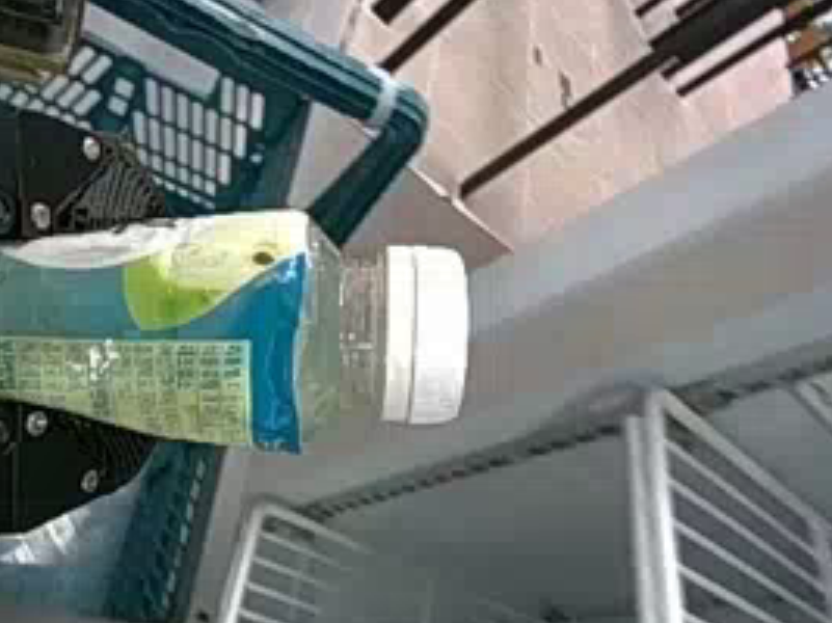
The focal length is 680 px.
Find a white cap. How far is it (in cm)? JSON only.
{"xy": [425, 269], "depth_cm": 15.2}
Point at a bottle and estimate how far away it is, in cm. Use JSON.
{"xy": [185, 328], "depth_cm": 13.7}
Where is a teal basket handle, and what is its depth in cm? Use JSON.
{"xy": [172, 1], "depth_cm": 18.3}
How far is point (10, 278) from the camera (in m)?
0.139
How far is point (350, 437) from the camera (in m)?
0.384
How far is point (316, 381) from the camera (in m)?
0.143
